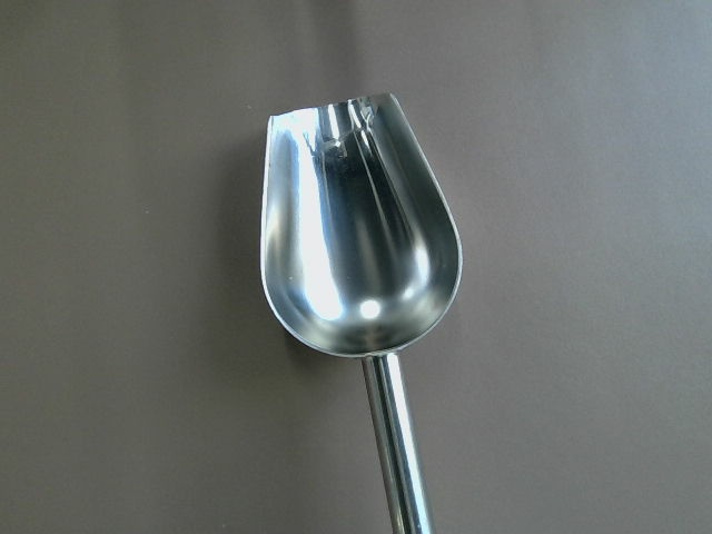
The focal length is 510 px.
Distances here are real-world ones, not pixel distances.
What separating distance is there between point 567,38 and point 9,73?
32.8 cm

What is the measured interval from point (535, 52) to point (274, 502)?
28.8 centimetres

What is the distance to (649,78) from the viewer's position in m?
0.29

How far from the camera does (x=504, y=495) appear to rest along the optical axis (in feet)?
0.89

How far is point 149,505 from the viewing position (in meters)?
0.28

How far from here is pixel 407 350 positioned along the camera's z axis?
28.1 cm

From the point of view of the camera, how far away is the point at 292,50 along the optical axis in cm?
29.8

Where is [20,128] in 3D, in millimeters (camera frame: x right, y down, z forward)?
(-199, -81, 303)

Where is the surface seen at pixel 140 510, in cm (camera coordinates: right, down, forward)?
(-11.8, 13.3, 28.0)

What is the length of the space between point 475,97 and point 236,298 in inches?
6.93

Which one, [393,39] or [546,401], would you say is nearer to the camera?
[546,401]

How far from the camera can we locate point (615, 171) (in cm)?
28.4

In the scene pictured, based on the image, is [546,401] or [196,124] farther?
[196,124]

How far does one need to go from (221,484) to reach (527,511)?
16.4cm

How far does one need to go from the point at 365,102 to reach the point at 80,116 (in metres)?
0.17

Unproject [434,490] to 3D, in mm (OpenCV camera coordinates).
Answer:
(41, 120, 274)

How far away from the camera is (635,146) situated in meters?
0.28

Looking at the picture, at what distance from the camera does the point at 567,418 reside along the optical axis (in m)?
0.27

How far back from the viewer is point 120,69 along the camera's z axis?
0.30 meters

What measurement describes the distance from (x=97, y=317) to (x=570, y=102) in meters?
0.29
